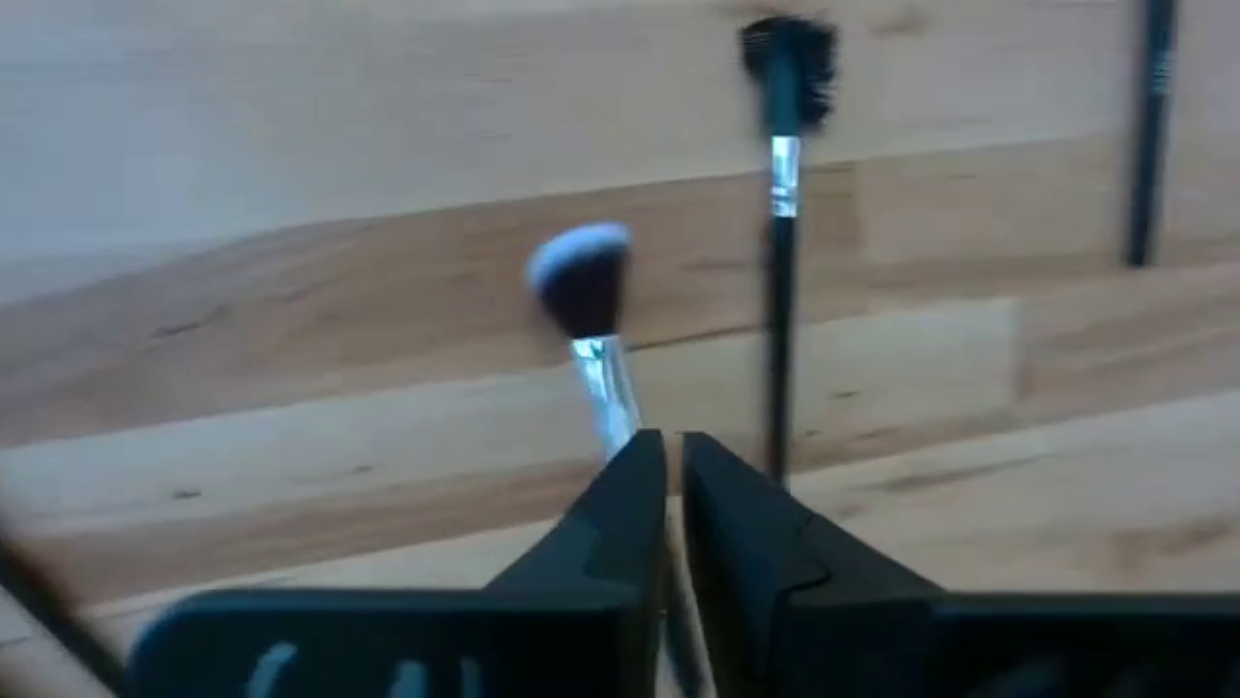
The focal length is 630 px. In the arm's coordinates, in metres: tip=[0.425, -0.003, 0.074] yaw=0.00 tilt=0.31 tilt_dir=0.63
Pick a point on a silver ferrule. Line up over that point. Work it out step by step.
Silver ferrule: at (619, 406)
Spot straight below the gripper: (603, 388)
Offset right in the image ≈ 0.004 m
Offset up in the image ≈ -0.006 m
Image right, in the arm's axes = (cos(yaw), sin(yaw)) = (cos(0.00), sin(0.00)) = (1.000, 0.000)
Image up, in the arm's axes = (-sin(yaw), cos(yaw)) = (0.000, 1.000)
Move = offset right * image right + offset up * image up = 0.004 * (1.000, 0.000) + (-0.006) * (0.000, 1.000) = (0.004, -0.006) m
New position = tip + move = (0.425, -0.003) + (0.004, -0.006) = (0.429, -0.009) m
Distance to move = sqrt(0.004^2 + (-0.006)^2) = 0.007 m
Already lined up (within 0.02 m)? 0.007 < 0.02, so yes
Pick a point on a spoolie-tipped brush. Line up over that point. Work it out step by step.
Spoolie-tipped brush: at (779, 231)
Spot straight below the gripper: (603, 388)
Offset right in the image ≈ 0.047 m
Offset up in the image ≈ 0.041 m
Image right, in the arm's axes = (cos(yaw), sin(yaw)) = (cos(0.00), sin(0.00)) = (1.000, 0.000)
Image up, in the arm's axes = (-sin(yaw), cos(yaw)) = (0.000, 1.000)
Move = offset right * image right + offset up * image up = 0.047 * (1.000, 0.000) + 0.041 * (0.000, 1.000) = (0.047, 0.041) m
New position = tip + move = (0.425, -0.003) + (0.047, 0.041) = (0.472, 0.038) m
Distance to move = sqrt(0.047^2 + 0.041^2) = 0.062 m
Already lined up (within 0.02 m)? 0.062 >= 0.02, so no
